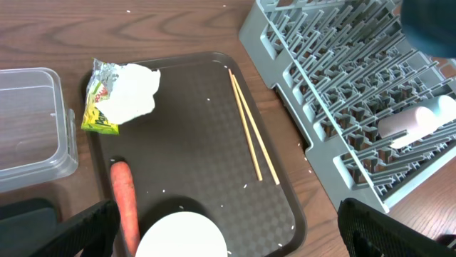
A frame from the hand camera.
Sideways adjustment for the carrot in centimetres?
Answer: Left 15.7 centimeters.
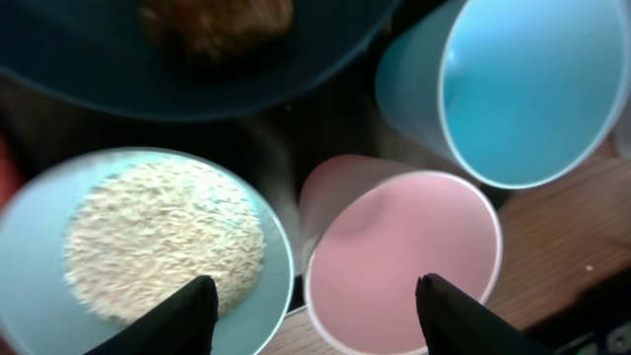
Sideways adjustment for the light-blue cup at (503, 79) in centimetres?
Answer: Right 8.9 centimeters.
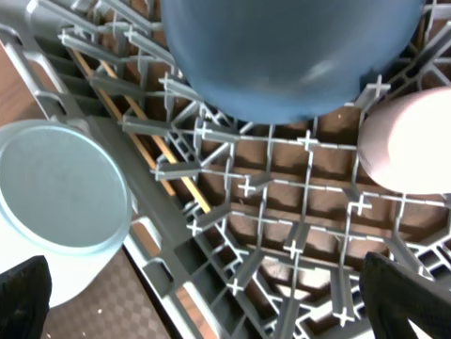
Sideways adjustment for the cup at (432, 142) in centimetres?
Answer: Right 11.8 centimeters.
